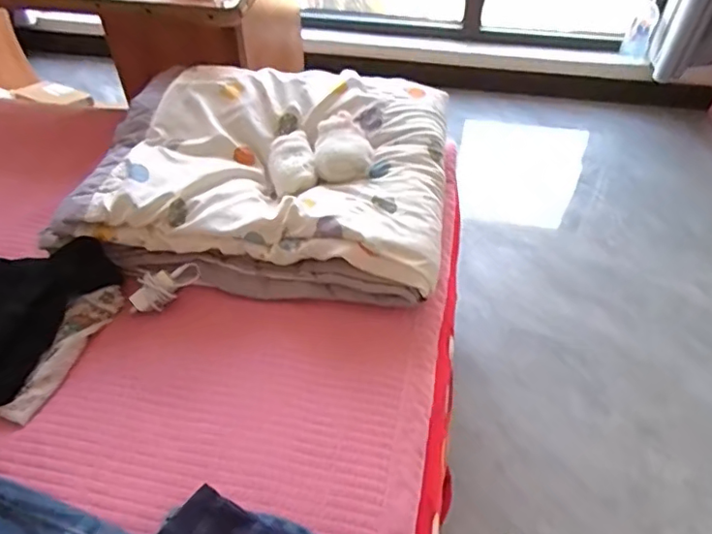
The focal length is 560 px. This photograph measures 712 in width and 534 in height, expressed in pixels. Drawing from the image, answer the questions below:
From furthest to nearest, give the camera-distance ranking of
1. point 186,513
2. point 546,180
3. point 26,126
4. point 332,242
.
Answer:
point 546,180, point 26,126, point 332,242, point 186,513

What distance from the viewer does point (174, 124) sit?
0.90 m

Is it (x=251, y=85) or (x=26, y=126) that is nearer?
(x=251, y=85)

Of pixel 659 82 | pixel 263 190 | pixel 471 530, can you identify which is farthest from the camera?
pixel 659 82

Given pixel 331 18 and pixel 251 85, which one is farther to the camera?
pixel 331 18

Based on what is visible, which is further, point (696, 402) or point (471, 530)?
point (696, 402)

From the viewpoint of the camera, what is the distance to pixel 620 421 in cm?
122.6

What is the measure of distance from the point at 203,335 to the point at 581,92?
6.353 feet

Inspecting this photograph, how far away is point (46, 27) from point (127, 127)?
1794mm

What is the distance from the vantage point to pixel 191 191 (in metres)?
0.78

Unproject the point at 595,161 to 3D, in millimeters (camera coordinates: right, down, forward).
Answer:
(987, -436, 2306)

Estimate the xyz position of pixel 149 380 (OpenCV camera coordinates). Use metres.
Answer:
(-0.267, 0.146, 0.721)

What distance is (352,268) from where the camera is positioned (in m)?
0.74

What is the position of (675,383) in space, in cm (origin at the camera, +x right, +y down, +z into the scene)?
(72.4, 26.3, 126.6)

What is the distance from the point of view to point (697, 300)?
1387 millimetres

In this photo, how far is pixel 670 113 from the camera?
2084mm

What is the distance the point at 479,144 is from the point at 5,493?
2119mm

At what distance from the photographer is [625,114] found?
2127 mm

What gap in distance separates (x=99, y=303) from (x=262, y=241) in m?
0.24

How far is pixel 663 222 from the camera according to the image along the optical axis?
1773mm

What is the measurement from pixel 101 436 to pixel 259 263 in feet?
0.96

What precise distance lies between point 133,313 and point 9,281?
16.1cm

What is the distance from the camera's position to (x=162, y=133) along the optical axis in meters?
0.89
